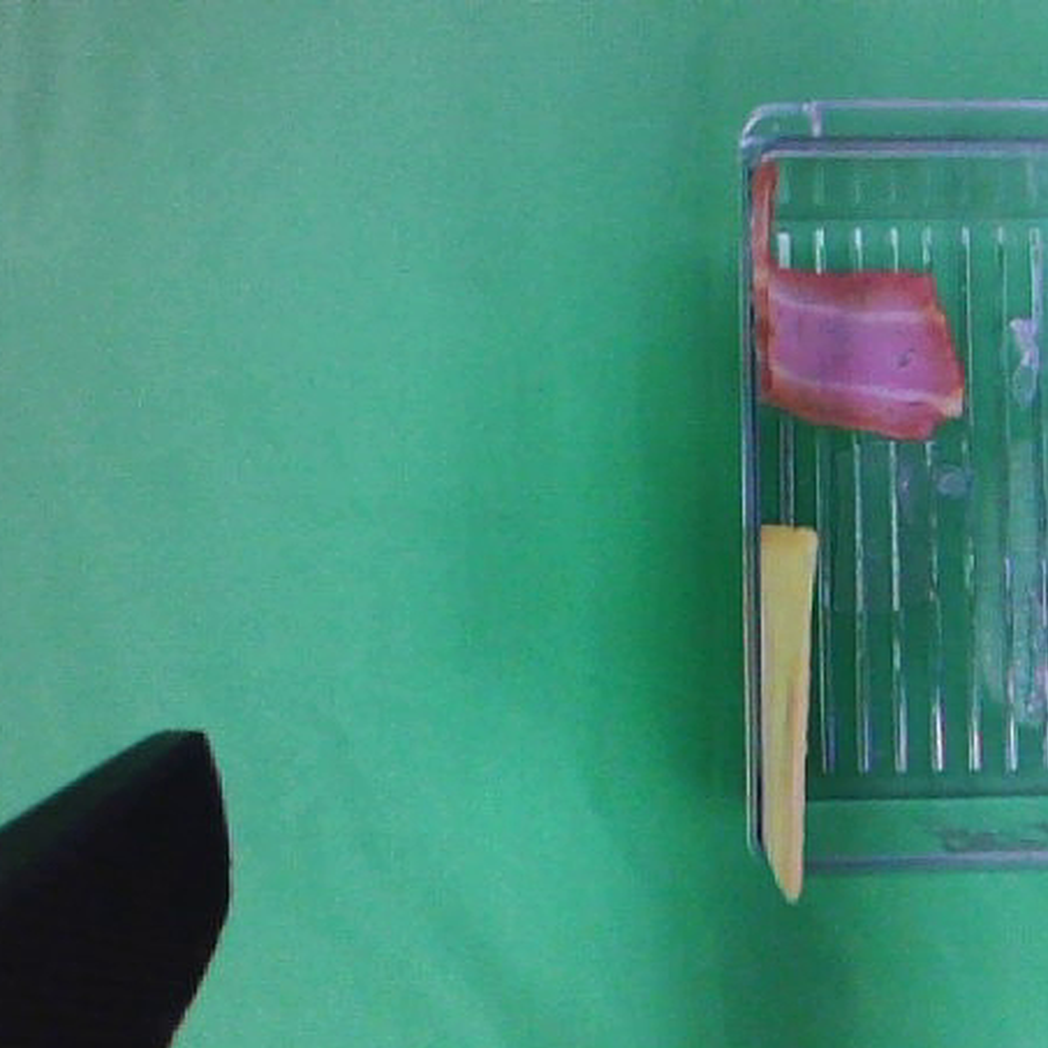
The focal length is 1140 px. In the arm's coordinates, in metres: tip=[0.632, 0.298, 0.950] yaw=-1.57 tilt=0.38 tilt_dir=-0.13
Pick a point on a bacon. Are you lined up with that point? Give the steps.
Bacon: pixel (854, 348)
Going straight down, the gripper lands at: (628, 620)
Offset right in the picture ≈ 0.066 m
Offset up in the picture ≈ 0.084 m
Picture right, in the arm's axes = (cos(yaw), sin(yaw)) = (cos(-1.57), sin(-1.57)) = (0.001, -1.000)
Picture up, in the arm's axes = (-sin(yaw), cos(yaw)) = (1.000, 0.001)
Move = offset right * picture right + offset up * picture up = 0.066 * (0.001, -1.000) + 0.084 * (1.000, 0.001) = (0.084, -0.066) m
Target = tip + move = (0.632, 0.298) + (0.084, -0.066) = (0.716, 0.232) m
Distance to move = sqrt(0.084^2 + (-0.066)^2) = 0.107 m
Lined up (within 0.02 m)? 0.107 >= 0.02, so no
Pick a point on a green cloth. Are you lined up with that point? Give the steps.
Green cloth: pixel (345, 313)
Going straight down, the gripper lands at: (628, 620)
Offset right in the picture ≈ -0.086 m
Offset up in the picture ≈ 0.090 m
Picture right, in the arm's axes = (cos(yaw), sin(yaw)) = (cos(-1.57), sin(-1.57)) = (0.001, -1.000)
Picture up, in the arm's axes = (-sin(yaw), cos(yaw)) = (1.000, 0.001)
Move = offset right * picture right + offset up * picture up = -0.086 * (0.001, -1.000) + 0.090 * (1.000, 0.001) = (0.090, 0.086) m
Target = tip + move = (0.632, 0.298) + (0.090, 0.086) = (0.722, 0.384) m
Distance to move = sqrt(0.090^2 + 0.086^2) = 0.124 m
Lined up (within 0.02 m)? 0.124 >= 0.02, so no
